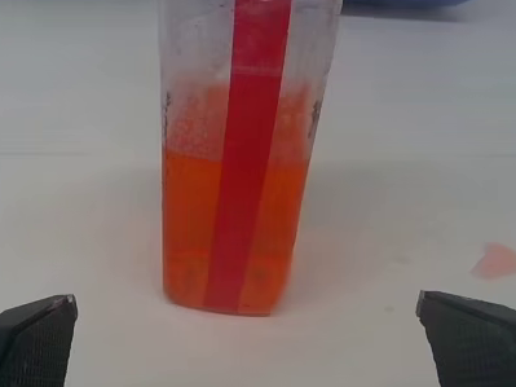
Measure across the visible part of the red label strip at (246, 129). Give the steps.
Real span ≈ 1.2 cm
Edges: (226, 128), (272, 132)
Span in the image = √((272 - 226)² + (132 - 128)²) = 46 px
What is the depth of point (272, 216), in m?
0.15
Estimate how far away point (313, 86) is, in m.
0.12
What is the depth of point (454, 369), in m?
0.09
